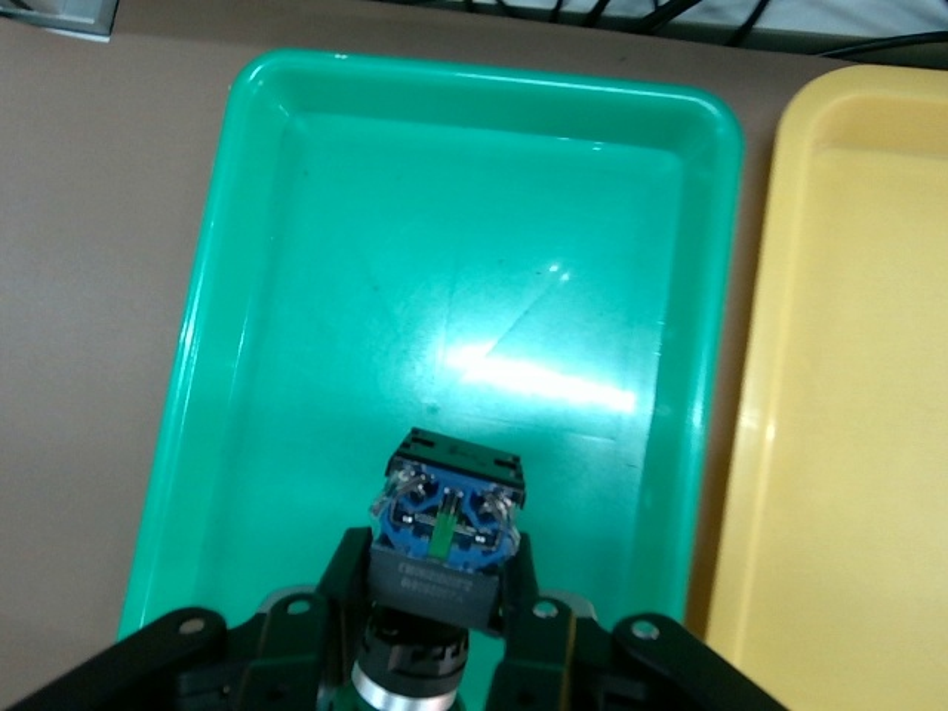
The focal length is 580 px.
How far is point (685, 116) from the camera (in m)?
0.269
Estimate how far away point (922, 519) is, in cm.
26.1
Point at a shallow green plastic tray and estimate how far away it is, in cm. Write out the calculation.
Pixel: (471, 252)
Opposite edges: (181, 334), (708, 397)
Apparent size = sqrt((708 - 181)^2 + (397 - 334)^2) = 531 px
Real size: about 24.7 cm
Depth = focal length * real size / apparent size = 580 * 24.7 / 531 = 27.0 cm
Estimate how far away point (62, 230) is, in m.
0.315
